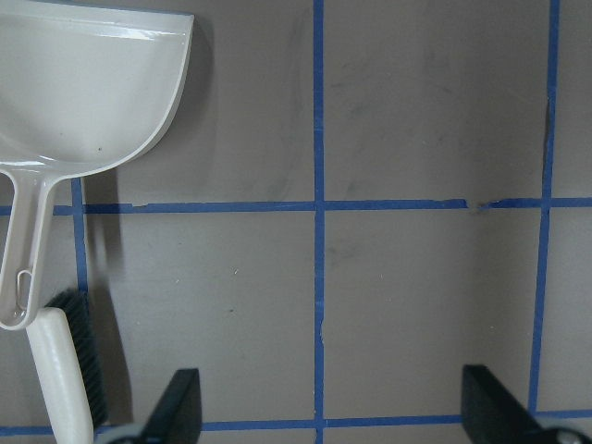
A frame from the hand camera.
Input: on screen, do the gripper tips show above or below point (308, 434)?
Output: The gripper tips appear above point (308, 434) in the frame.
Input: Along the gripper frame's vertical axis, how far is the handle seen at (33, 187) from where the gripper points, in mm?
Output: The up/down offset of the handle seen at (33, 187) from the tool axis, in the end effector's frame, is 69 mm up.
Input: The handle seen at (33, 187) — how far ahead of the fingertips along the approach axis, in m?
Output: The handle seen at (33, 187): 0.224 m.
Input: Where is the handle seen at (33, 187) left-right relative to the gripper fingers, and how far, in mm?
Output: From here, 246 mm left.
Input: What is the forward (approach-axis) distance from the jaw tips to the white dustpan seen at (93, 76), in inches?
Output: Approximately 10.9 in.
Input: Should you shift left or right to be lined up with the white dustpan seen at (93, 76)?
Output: Confirmed: left.
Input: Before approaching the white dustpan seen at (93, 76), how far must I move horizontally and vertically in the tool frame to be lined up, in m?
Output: The gripper should go 0.213 m left and 0.177 m up.
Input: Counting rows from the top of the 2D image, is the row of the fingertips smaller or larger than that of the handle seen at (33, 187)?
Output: The row number is larger for the fingertips.
